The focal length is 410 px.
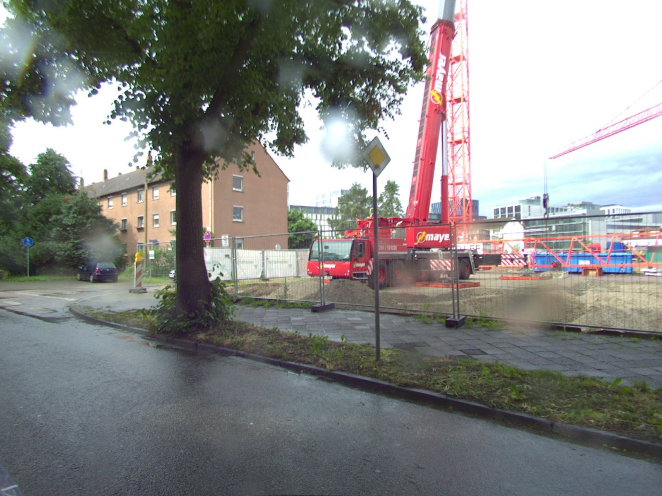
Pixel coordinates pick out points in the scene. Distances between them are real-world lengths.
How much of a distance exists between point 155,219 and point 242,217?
10.2m

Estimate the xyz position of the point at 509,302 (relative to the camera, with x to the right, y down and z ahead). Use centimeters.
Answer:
(776, 231, 1868)

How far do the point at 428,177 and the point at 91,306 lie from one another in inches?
857

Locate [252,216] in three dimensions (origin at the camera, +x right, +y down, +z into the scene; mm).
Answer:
(-7461, -2883, 38362)

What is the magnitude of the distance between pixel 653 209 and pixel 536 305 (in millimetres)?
13292

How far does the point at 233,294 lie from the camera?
8.46m

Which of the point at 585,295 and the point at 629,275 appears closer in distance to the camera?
the point at 585,295

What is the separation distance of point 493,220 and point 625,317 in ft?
43.2

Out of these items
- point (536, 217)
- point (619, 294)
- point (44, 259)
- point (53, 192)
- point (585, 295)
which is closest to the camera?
point (536, 217)

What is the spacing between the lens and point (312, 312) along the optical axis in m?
10.1

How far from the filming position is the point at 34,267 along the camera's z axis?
3147 cm

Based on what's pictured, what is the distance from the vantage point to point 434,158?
1101 inches

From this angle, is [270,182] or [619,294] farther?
[270,182]

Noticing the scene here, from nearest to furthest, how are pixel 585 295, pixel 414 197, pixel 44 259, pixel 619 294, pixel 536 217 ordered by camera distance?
pixel 536 217, pixel 585 295, pixel 619 294, pixel 414 197, pixel 44 259

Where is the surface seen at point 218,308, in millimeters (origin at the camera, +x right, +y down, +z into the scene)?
(-2331, 1224, 8400)

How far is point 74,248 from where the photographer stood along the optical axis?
3067 cm

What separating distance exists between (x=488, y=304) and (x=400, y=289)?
13.7ft

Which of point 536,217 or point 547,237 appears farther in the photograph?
point 547,237

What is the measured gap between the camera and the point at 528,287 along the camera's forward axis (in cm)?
2049

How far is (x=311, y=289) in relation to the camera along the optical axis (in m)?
18.3

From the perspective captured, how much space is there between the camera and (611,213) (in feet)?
22.4

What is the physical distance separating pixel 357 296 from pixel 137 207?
36.1 metres

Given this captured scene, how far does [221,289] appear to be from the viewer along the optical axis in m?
8.48
